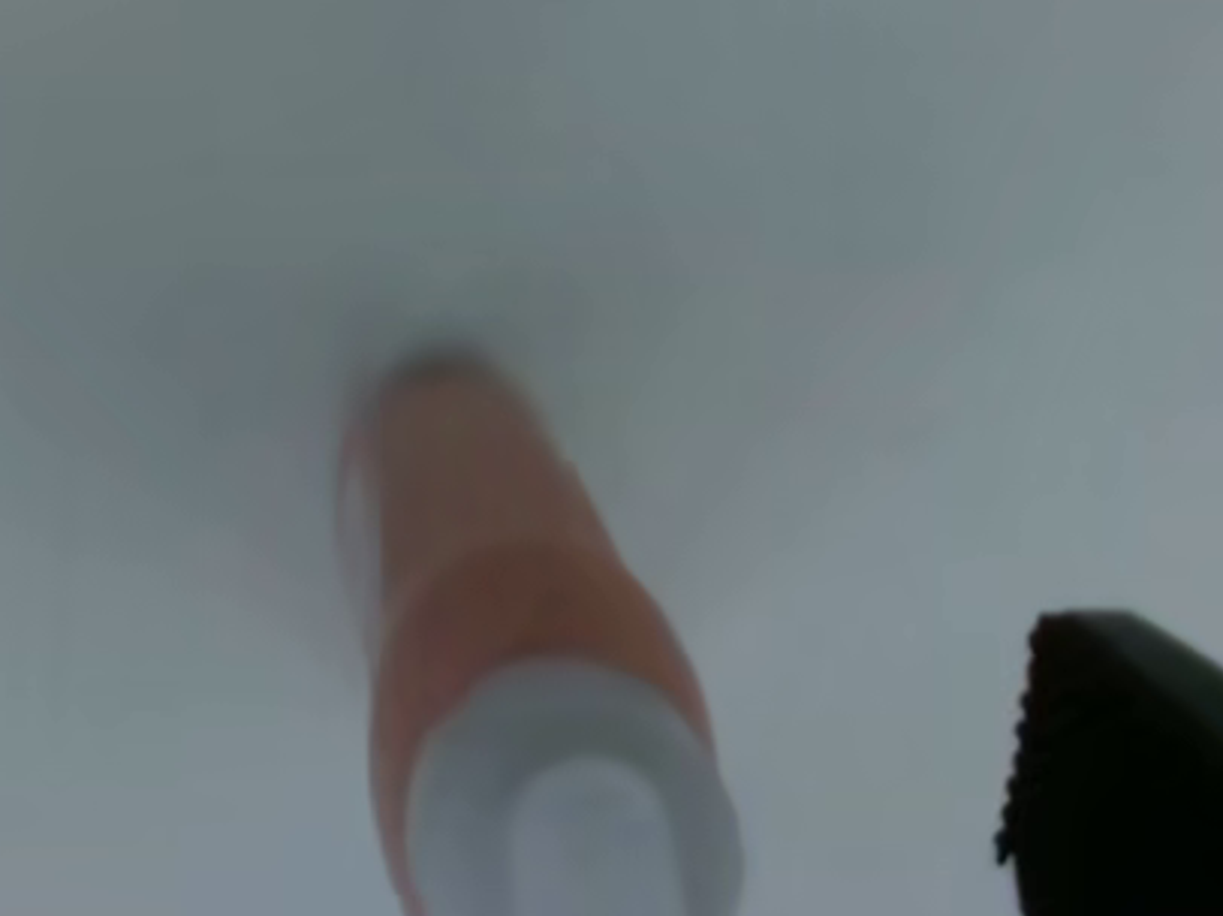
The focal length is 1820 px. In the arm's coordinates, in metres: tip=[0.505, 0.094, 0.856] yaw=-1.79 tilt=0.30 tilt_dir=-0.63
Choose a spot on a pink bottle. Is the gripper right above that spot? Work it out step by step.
Pink bottle: at (510, 658)
Going straight down, the gripper lands at: (298, 338)
Offset right in the image ≈ 0.010 m
Offset up in the image ≈ -0.010 m
Image right, in the arm's axes = (cos(yaw), sin(yaw)) = (cos(-1.79), sin(-1.79)) = (-0.217, -0.976)
Image up, in the arm's axes = (-sin(yaw), cos(yaw)) = (0.976, -0.217)
Move = offset right * image right + offset up * image up = 0.010 * (-0.217, -0.976) + (-0.010) * (0.976, -0.217) = (-0.012, -0.008) m
New position = tip + move = (0.505, 0.094) + (-0.012, -0.008) = (0.493, 0.086) m
Distance to move = sqrt((-0.012)^2 + (-0.008)^2) = 0.014 m
Lined up (within 0.02 m)? 0.014 < 0.02, so yes
